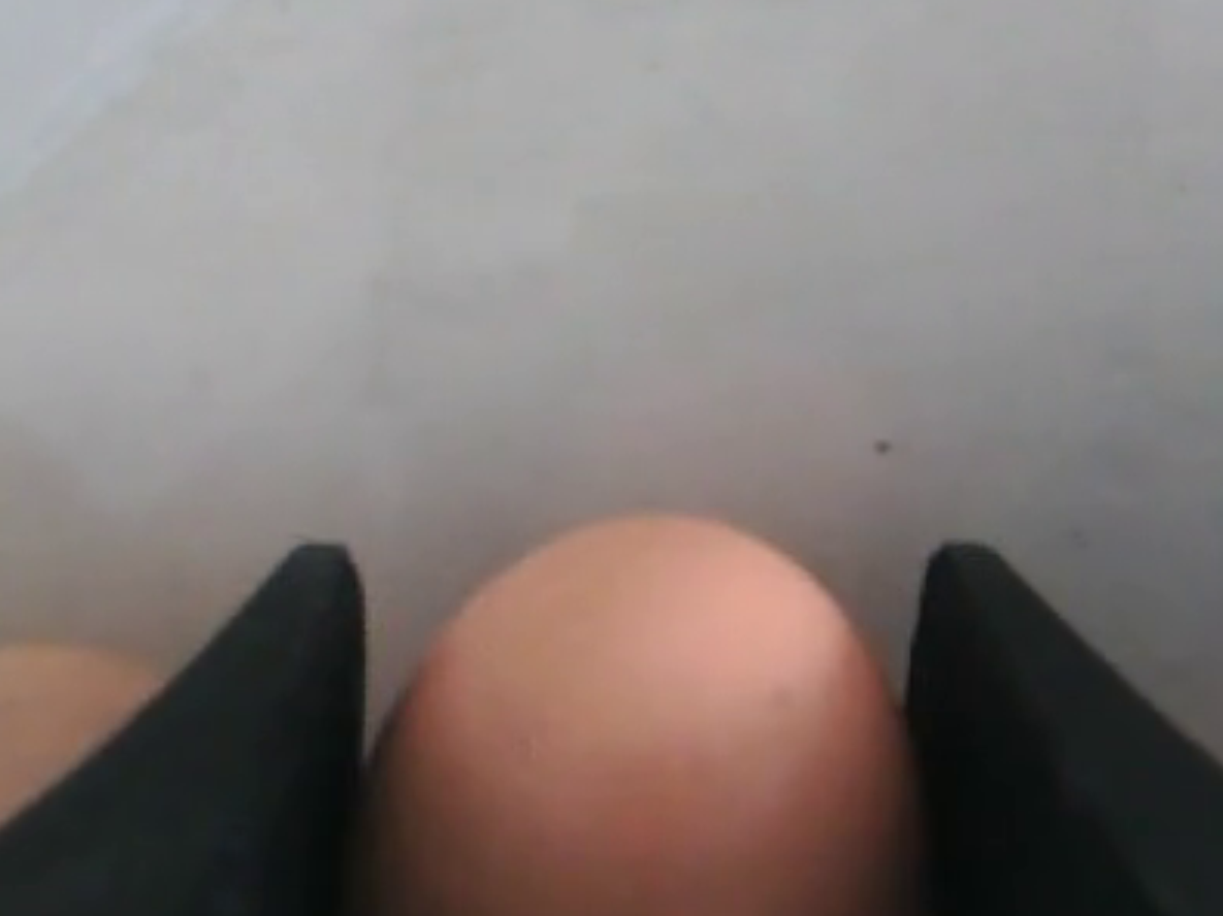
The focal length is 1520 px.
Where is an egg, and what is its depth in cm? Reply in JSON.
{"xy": [642, 818], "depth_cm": 9.3}
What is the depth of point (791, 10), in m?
0.12
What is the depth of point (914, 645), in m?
0.12
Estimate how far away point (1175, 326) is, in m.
0.12
